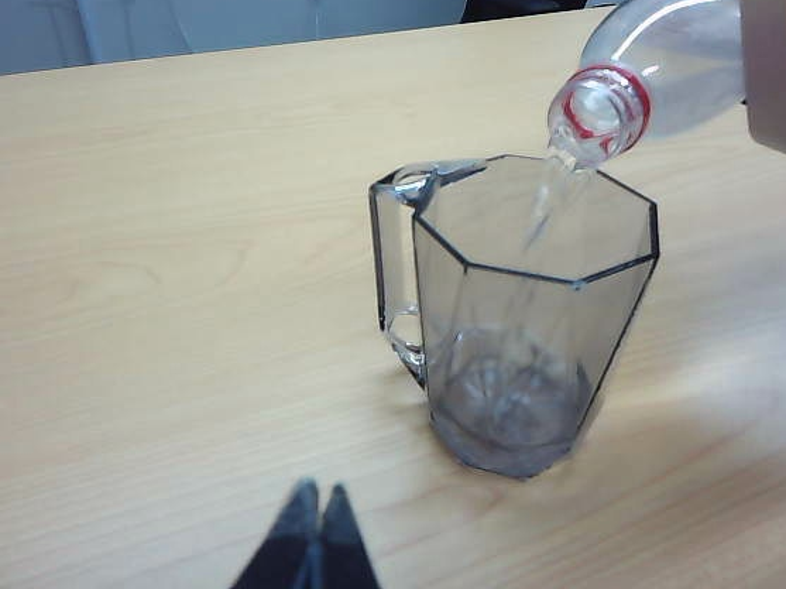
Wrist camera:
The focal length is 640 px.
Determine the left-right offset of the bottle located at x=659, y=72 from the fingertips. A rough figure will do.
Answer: 102 millimeters to the right
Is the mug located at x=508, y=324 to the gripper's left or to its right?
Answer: right
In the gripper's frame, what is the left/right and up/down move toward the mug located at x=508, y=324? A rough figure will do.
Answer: 47 millimeters to the right; 36 millimeters down
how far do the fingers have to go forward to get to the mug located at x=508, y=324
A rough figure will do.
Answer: 97 millimeters
